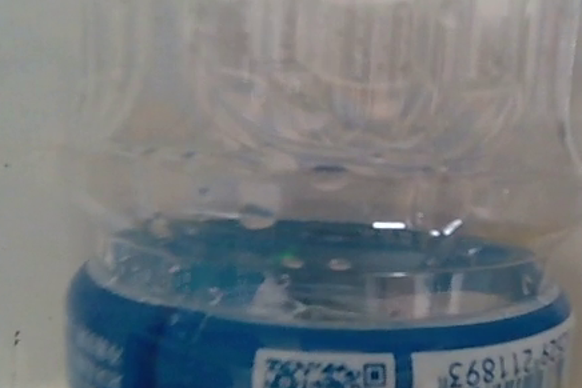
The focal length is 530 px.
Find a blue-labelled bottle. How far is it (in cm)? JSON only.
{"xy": [326, 175], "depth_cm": 10.0}
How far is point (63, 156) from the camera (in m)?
0.105
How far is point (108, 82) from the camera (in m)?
0.103
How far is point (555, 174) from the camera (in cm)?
10.1
